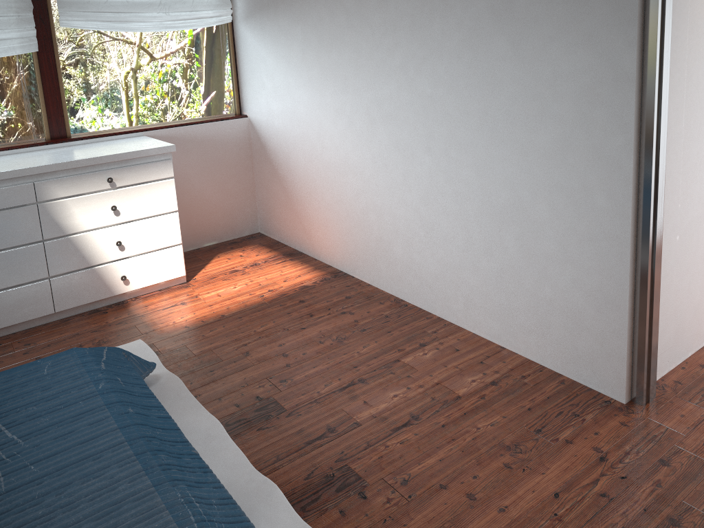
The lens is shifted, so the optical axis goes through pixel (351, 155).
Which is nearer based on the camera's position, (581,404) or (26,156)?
(581,404)

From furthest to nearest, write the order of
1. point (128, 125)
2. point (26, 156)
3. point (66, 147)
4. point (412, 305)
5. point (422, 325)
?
point (128, 125)
point (66, 147)
point (26, 156)
point (412, 305)
point (422, 325)

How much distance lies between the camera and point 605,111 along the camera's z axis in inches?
86.0

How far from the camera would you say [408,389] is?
249cm

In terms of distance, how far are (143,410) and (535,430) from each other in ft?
4.56

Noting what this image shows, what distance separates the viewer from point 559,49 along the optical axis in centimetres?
230

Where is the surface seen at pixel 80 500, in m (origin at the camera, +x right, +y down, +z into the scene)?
(-0.71, 0.90, 1.57)

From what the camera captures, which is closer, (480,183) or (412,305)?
(480,183)

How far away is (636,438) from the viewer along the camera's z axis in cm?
212

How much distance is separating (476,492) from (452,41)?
1.79m

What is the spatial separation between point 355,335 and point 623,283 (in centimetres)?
131

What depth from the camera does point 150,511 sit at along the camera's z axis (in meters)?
1.52

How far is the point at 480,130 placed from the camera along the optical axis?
2.68 m

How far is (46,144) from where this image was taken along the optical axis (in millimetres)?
3728

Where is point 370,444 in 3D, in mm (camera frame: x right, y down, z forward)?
(68, 1047, 2172)

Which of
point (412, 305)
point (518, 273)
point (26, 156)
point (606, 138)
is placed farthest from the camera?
point (26, 156)

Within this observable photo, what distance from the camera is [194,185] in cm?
432

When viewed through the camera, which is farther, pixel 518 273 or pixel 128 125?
pixel 128 125

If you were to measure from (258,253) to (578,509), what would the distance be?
277 centimetres

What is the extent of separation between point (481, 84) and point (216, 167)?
2.40 metres

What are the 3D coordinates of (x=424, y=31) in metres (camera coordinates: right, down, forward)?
(0.35, -0.59, 2.87)

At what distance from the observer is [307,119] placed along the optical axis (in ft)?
12.6

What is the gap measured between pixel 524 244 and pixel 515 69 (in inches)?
29.6
